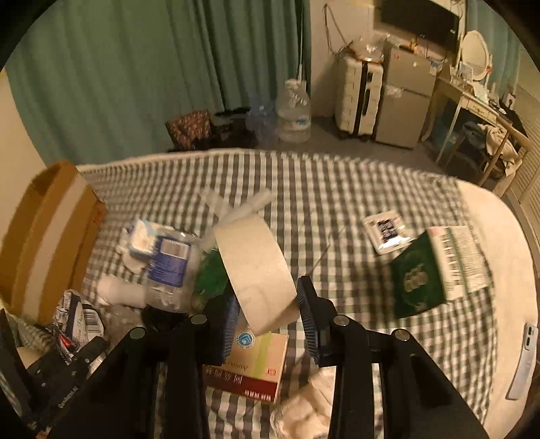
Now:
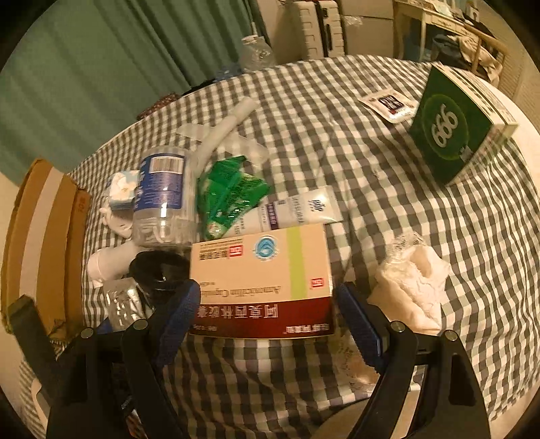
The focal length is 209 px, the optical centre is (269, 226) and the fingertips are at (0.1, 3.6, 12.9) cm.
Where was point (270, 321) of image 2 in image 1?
[235, 384]
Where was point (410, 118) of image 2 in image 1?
[397, 250]
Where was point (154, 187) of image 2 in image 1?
[163, 266]
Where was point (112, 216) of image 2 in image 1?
[129, 256]
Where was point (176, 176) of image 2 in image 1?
[181, 261]
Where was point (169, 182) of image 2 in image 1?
[175, 265]
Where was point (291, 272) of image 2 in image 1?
[257, 360]
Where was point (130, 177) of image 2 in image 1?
[150, 231]
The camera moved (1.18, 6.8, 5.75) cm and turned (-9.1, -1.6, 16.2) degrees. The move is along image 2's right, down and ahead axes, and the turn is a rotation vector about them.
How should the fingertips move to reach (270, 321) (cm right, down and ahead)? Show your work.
Same point in image 1: (235, 384)
Lens distortion: too large to triangulate
Depth ≈ 11.9 cm
Right of the camera ≈ 0.0 cm
Down from the camera ≈ 5.8 cm
From the fingertips = (right, down, depth) - fingertips = (0.0, 5.8, 11.9) - (0.1, 3.6, 12.9) = (-0.1, 2.2, -1.0) cm
If I closed now, would that point be between the fingertips? no
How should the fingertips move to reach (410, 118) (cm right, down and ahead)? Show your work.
Same point in image 1: (397, 250)
Lens distortion: too large to triangulate
Depth ≈ 17.7 cm
Right of the camera ≈ 16.5 cm
Down from the camera ≈ -12.6 cm
From the fingertips = (right, down, depth) - fingertips = (16.5, -12.6, 17.7) - (0.1, 3.6, 12.9) = (16.4, -16.2, 4.8) cm
If I closed now, would that point be between the fingertips? no
